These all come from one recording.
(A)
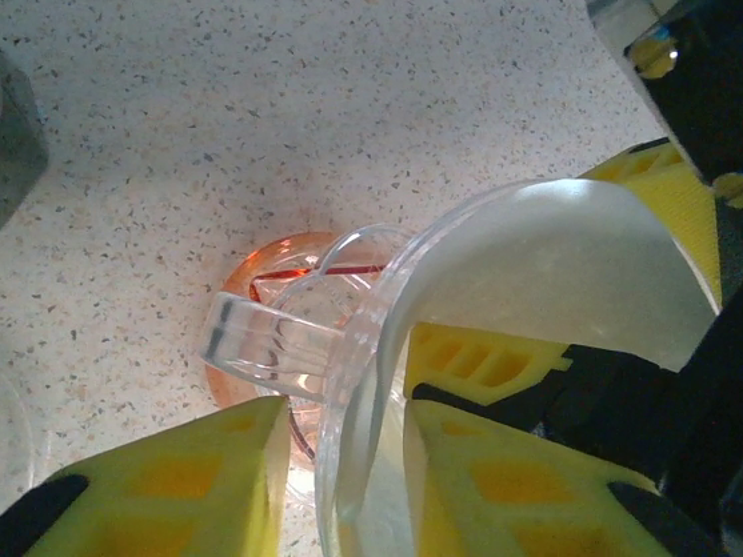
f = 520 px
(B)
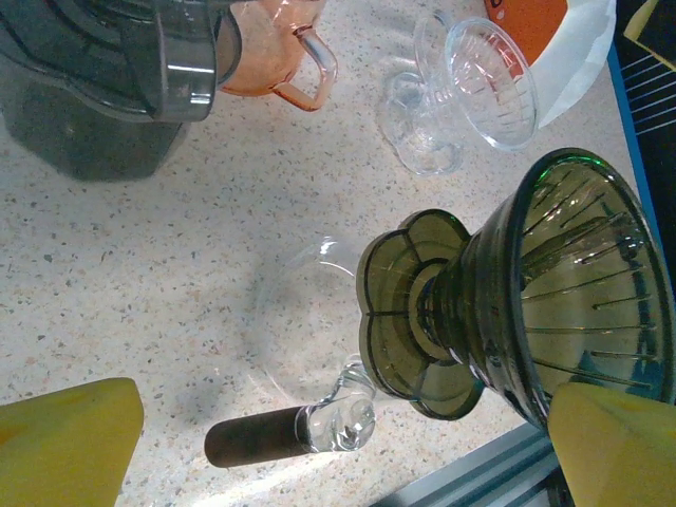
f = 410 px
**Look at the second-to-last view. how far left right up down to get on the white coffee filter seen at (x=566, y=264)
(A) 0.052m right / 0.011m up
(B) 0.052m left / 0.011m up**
(A)

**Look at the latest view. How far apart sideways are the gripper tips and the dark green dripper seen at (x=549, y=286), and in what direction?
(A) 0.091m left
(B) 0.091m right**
(B)

